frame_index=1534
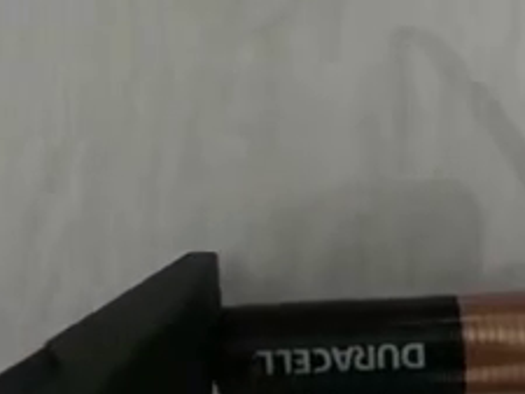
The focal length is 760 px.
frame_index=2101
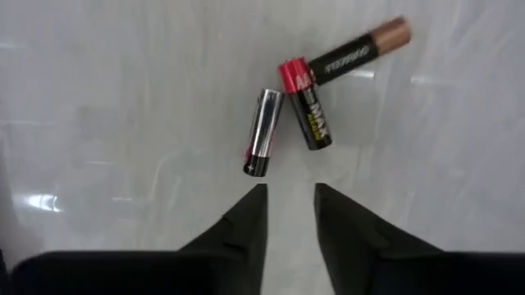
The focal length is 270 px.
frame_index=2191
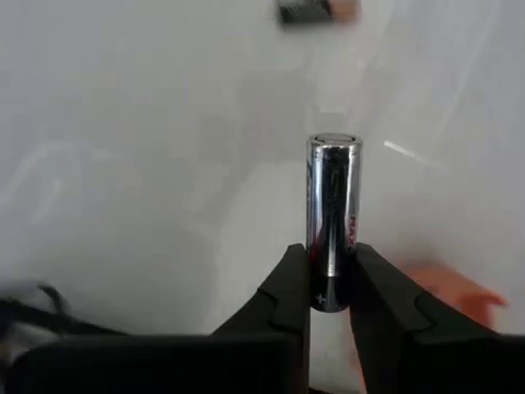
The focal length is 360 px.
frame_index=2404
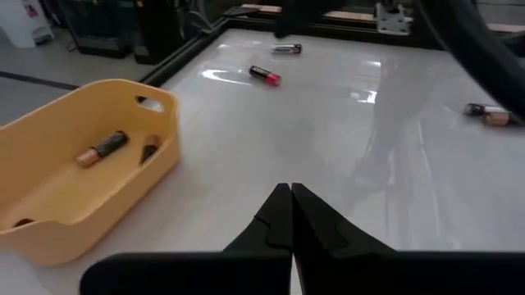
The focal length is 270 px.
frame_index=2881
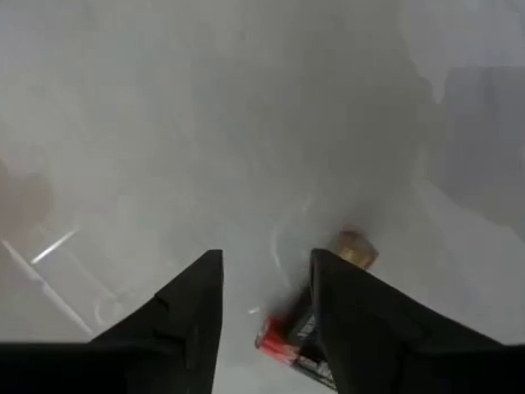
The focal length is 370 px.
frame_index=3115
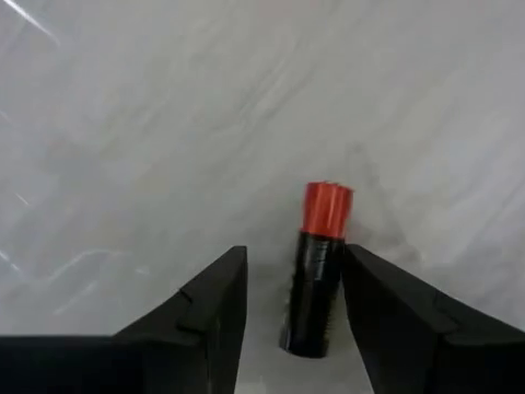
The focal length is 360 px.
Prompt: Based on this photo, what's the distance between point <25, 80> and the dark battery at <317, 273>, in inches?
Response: 4.8 inches

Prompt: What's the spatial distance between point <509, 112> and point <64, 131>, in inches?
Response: 5.8 inches

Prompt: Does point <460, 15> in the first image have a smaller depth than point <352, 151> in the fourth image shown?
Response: Yep

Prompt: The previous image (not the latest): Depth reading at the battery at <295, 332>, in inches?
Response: 5.5 inches

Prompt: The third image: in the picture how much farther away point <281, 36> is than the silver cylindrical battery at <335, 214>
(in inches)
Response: 5.3 inches

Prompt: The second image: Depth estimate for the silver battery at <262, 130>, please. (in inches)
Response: 5.4 inches

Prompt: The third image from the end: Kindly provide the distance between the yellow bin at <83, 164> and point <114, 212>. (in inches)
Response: 3.1 inches

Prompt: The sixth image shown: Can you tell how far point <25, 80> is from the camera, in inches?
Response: 5.0 inches

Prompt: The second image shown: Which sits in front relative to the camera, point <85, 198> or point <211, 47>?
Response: Point <211, 47>

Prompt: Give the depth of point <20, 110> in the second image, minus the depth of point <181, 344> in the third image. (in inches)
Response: 4.6 inches

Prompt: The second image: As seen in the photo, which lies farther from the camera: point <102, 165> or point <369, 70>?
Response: Point <102, 165>

